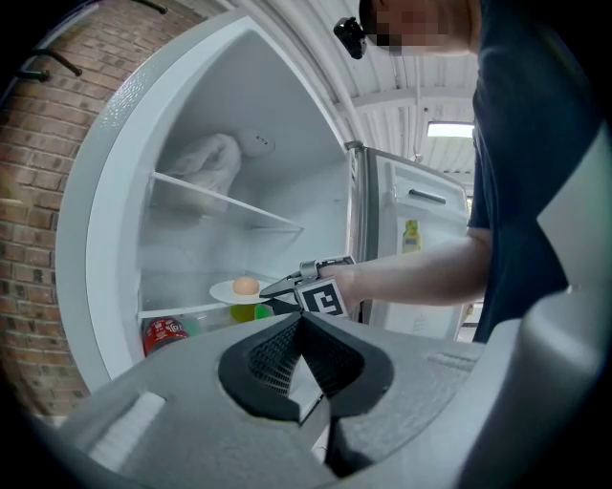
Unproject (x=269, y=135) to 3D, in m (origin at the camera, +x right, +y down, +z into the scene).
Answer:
(-0.096, -0.283, 0.319)

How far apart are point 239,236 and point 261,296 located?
1.316ft

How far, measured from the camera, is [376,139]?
5.914ft

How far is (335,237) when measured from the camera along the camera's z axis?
41.8 centimetres

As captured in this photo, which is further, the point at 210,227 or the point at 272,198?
the point at 272,198

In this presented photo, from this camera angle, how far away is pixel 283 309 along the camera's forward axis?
0.250 metres

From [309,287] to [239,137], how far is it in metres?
0.407

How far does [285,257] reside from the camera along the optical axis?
50.1cm

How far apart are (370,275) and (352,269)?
2.7cm

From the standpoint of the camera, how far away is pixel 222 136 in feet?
0.867

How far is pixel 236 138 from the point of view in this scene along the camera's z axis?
0.313 metres

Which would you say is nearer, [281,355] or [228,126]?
[281,355]

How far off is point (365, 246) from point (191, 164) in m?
0.483

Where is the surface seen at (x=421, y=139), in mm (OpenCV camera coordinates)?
(1740, -1566, 1548)

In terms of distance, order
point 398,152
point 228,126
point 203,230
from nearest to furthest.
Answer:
1. point 228,126
2. point 203,230
3. point 398,152

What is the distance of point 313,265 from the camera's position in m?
0.235

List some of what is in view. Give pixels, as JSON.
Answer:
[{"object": "strip light", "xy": [449, 131]}]

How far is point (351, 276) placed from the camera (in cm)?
19.6
